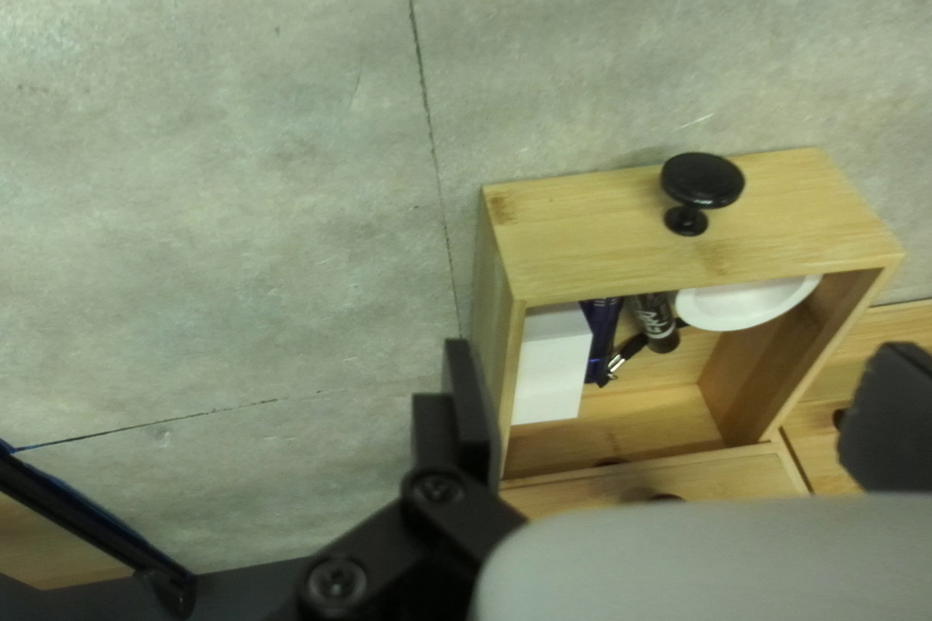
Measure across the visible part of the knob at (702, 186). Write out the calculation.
True span: about 3.0 cm
Opposite edges: (699, 152), (706, 227)
Span in the image = sqrt((706 - 699)^2 + (227 - 152)^2) = 75 px
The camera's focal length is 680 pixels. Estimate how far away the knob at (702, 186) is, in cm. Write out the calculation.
Distance = focal length * true span / span in the image = 680 * 3.0 / 75 = 27.2 cm
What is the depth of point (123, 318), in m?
0.354
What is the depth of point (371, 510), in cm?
60.5
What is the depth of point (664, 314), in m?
0.361
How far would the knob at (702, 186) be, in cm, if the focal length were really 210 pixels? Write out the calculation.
Distance = focal length * true span / span in the image = 210 * 3.0 / 75 = 8.4 cm
